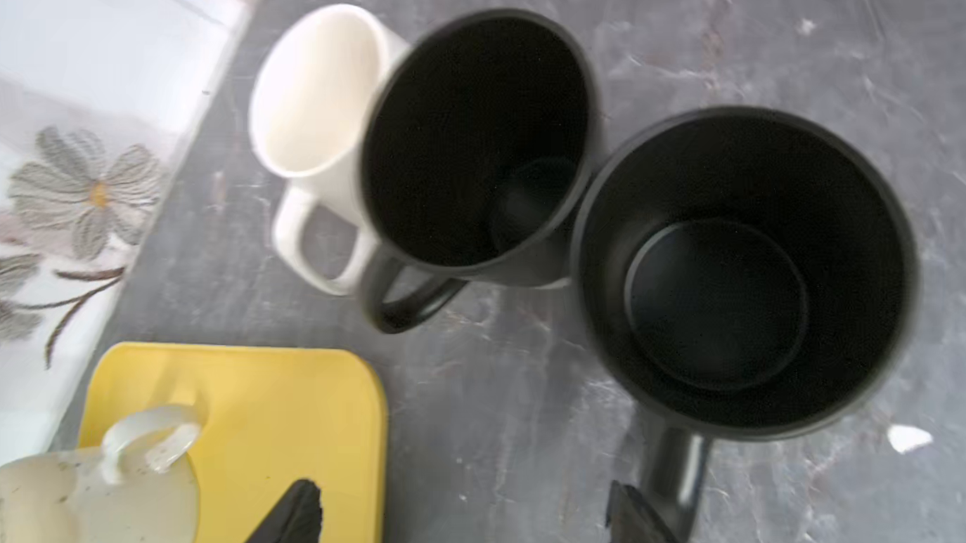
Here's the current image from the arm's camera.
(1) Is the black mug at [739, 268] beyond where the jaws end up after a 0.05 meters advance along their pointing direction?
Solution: yes
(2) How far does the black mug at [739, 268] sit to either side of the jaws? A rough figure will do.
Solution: 0.12 meters right
